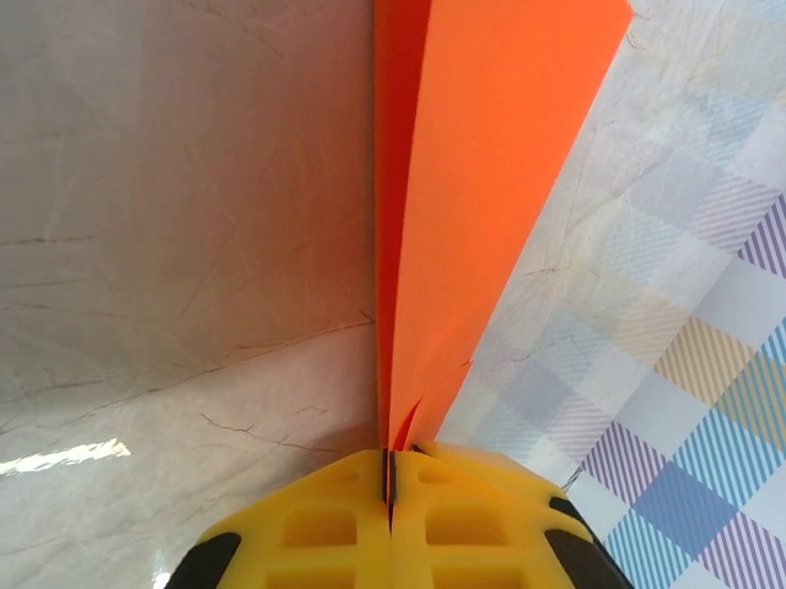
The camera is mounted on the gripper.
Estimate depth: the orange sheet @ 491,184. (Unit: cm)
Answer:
11.5 cm
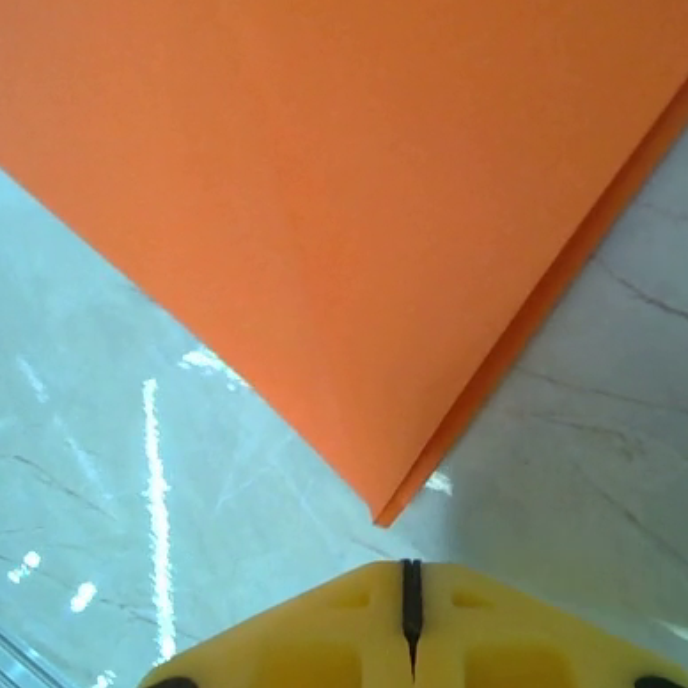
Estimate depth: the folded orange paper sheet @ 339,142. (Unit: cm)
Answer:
7.7 cm
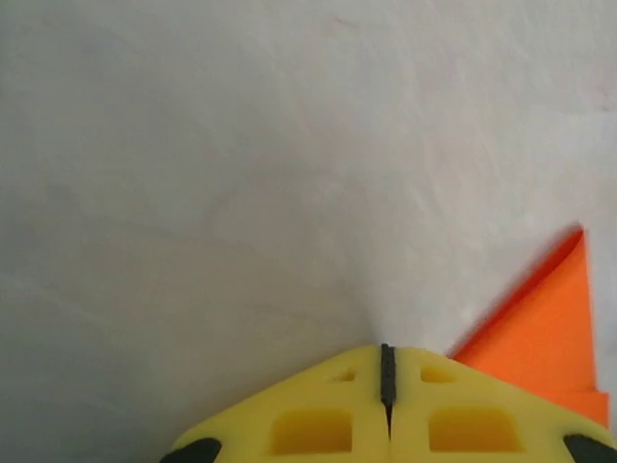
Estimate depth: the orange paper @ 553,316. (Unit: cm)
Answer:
13.5 cm
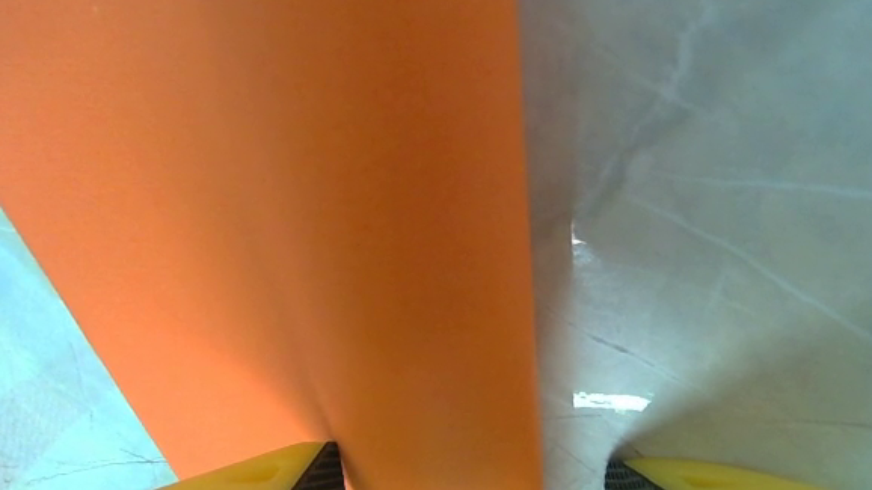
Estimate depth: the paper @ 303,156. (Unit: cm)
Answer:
6.2 cm
